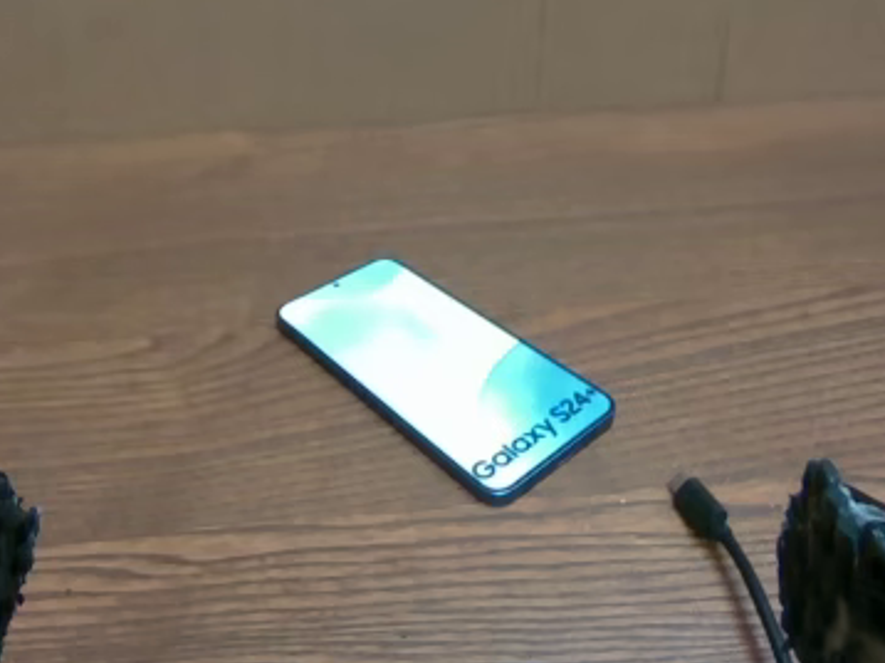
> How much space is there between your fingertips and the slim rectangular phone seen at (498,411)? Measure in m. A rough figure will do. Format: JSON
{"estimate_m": 0.25}
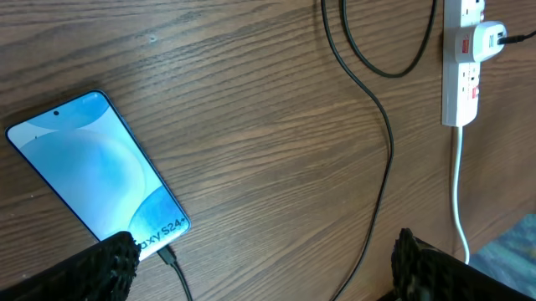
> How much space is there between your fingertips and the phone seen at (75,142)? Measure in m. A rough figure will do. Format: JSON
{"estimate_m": 0.20}
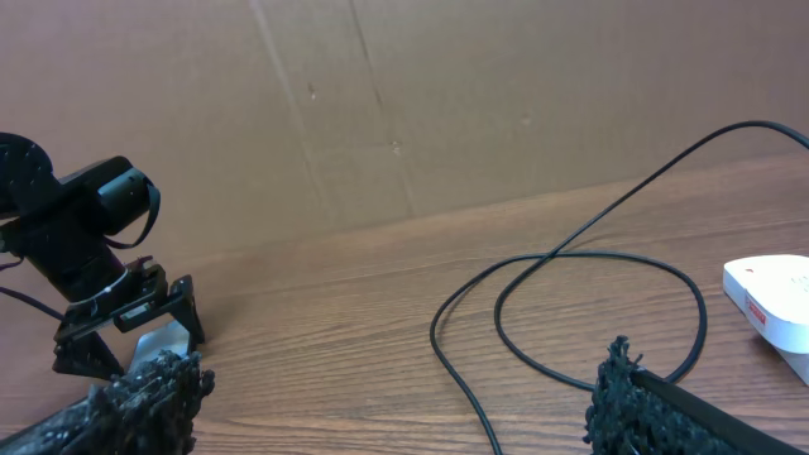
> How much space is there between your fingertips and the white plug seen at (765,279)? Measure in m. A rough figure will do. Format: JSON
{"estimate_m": 0.33}
